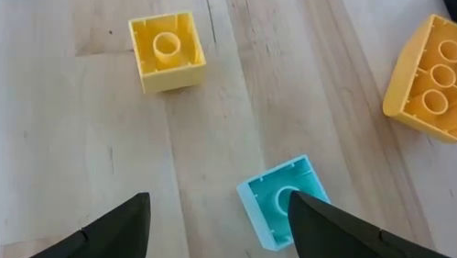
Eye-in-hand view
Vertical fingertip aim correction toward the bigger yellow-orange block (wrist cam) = up
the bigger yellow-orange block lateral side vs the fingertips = right
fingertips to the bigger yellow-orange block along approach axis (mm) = 59
